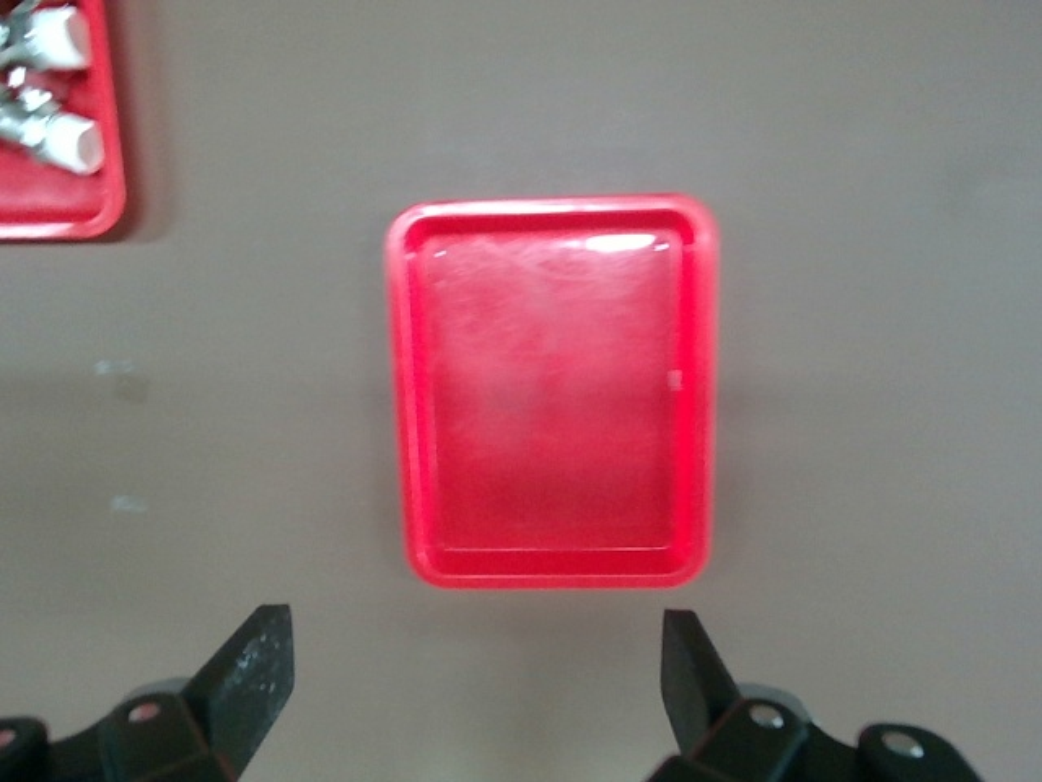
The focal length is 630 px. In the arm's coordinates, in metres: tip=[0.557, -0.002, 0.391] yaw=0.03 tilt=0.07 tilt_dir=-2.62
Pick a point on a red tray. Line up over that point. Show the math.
Red tray: pixel (556, 393)
Where the gripper would land: (538, 393)
Error right in the image ≈ 0.015 m
Error up in the image ≈ 0.001 m
Image right, in the arm's axes = (cos(yaw), sin(yaw)) = (cos(0.03), sin(0.03)) = (1.000, 0.030)
Image up, in the arm's axes = (-sin(yaw), cos(yaw)) = (-0.030, 1.000)
Move = error right × image right + error up × image up = 0.015 × (1.000, 0.030) + 0.001 × (-0.030, 1.000) = (0.015, 0.001) m
Target = tip + move = (0.557, -0.002) + (0.015, 0.001) = (0.572, -0.001) m
Distance to move = √(0.015² + 0.001²) = 0.015 m
Lined up before the move (within 0.02 m)? 0.015 < 0.02, so yes
